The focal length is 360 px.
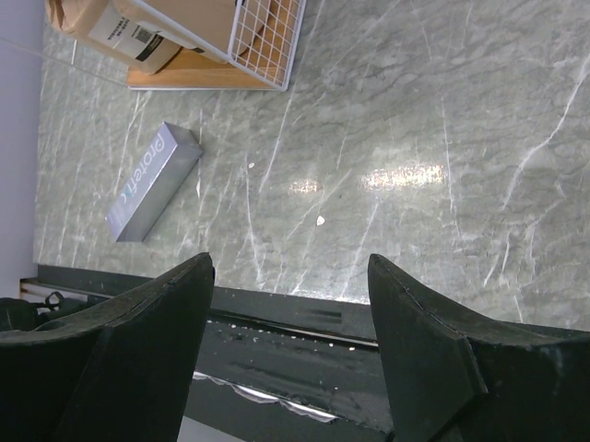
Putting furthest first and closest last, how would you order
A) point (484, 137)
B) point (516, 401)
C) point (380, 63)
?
point (380, 63), point (484, 137), point (516, 401)

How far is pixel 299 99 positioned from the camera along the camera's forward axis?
1.180 feet

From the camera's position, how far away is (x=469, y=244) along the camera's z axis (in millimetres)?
265

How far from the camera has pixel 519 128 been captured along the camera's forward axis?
0.250 meters

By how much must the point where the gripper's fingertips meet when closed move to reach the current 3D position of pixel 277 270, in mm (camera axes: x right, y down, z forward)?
(-20, 33, 215)

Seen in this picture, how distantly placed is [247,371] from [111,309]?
320mm

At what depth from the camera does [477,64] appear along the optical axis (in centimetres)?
26.7

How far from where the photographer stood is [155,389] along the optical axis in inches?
3.63

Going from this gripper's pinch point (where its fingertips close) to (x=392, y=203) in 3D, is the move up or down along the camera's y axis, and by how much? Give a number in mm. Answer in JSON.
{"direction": "up", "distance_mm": 32}

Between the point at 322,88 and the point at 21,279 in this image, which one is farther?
the point at 21,279

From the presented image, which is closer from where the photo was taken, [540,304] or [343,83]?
[540,304]

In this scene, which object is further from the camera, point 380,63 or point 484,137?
point 380,63

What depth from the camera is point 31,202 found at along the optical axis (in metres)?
0.744

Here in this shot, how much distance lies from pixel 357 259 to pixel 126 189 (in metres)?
0.318

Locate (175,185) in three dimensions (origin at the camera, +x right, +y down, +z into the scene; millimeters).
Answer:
(-159, -42, 454)

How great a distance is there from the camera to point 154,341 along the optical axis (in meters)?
0.092

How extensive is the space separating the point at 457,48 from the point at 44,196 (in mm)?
760

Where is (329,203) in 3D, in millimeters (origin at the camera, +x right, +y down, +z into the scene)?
(25, -15, 334)

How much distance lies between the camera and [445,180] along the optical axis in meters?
0.277

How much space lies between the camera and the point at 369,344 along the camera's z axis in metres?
0.307

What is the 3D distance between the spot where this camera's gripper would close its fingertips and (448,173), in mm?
180

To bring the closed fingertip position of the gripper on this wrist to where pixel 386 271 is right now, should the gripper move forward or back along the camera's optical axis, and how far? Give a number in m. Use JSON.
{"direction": "back", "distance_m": 0.029}

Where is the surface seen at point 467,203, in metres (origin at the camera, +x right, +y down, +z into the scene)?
(0.122, -0.012, 0.267)

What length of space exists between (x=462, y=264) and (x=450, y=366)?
0.727 feet

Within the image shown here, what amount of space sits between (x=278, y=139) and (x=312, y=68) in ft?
0.250

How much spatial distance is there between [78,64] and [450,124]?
0.663 meters

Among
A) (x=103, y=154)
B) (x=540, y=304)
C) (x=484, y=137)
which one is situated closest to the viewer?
(x=540, y=304)
